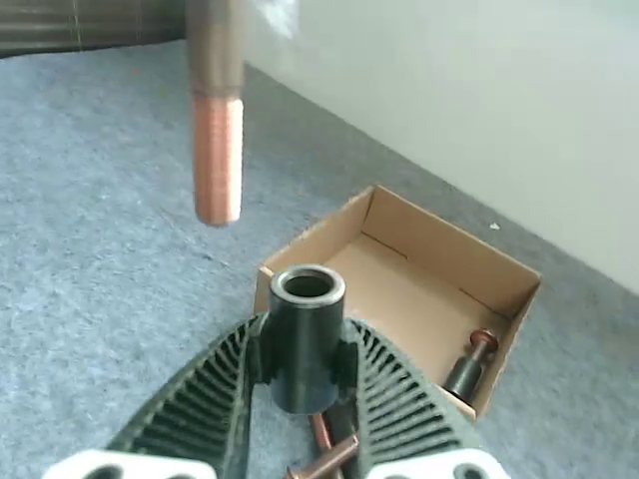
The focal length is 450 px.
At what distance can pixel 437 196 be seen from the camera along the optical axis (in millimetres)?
504

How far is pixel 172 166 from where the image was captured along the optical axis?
1.466 feet

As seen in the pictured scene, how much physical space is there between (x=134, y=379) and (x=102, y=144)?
0.279 meters

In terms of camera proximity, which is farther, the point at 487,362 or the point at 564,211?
the point at 564,211

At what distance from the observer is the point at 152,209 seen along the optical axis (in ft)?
1.280

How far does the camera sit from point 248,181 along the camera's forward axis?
45.3 cm

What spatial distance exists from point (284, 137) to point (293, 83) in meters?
0.148

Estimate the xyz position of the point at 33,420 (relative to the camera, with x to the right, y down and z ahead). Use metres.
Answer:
(-0.159, 0.096, 0.239)

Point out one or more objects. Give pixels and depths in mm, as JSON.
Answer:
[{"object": "sleeve", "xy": [305, 351], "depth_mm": 108}]

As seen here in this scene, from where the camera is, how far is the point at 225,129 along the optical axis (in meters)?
0.092

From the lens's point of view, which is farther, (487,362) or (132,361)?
(487,362)

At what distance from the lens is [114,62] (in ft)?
1.982

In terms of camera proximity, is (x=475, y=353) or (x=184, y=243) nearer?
(x=475, y=353)

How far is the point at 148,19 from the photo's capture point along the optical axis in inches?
28.70

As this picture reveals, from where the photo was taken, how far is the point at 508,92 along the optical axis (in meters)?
0.450

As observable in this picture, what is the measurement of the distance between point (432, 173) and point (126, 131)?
1.137ft

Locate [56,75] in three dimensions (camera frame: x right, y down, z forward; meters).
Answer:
(-0.331, -0.198, 0.543)

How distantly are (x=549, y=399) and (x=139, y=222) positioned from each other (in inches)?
13.48
